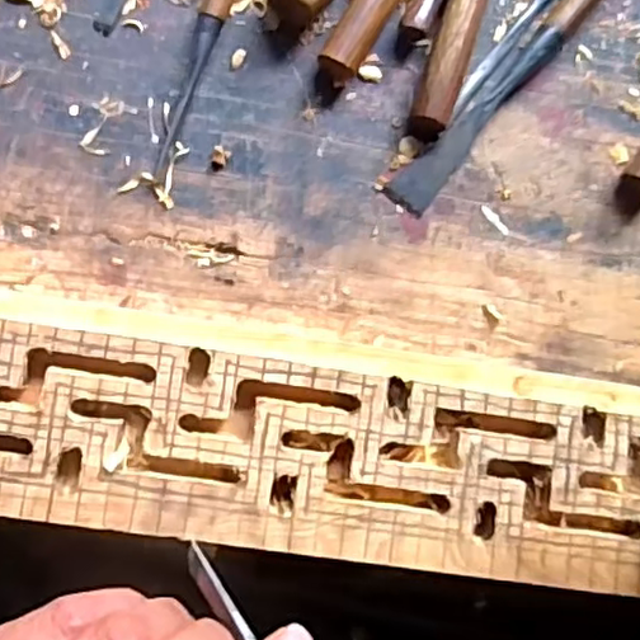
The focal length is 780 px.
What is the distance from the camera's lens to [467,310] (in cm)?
35.6

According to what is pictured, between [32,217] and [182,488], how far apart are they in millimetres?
128

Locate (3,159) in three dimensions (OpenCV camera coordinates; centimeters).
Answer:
(-13.6, -6.9, 31.9)

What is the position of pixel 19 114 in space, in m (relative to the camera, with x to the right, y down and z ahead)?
(-0.131, -0.089, 0.321)

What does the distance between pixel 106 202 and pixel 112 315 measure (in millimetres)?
54

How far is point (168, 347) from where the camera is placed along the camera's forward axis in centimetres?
30.4

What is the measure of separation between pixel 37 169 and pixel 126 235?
4.8 cm

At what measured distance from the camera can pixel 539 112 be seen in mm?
361

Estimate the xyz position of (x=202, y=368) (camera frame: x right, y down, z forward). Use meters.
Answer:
(-0.046, 0.018, 0.307)

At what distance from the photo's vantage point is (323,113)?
0.34 meters

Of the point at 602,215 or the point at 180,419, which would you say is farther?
the point at 602,215

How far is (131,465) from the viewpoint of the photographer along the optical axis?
31.0cm

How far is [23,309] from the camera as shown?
11.68 inches

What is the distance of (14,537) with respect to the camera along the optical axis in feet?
1.47

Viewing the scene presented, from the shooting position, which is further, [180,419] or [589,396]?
[589,396]

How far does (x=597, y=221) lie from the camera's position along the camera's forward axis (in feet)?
1.20

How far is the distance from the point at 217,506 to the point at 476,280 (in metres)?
0.15

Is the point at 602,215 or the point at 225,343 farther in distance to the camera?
the point at 602,215

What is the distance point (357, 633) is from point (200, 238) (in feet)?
0.84

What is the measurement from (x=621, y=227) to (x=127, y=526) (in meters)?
0.25

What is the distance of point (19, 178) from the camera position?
1.050 ft
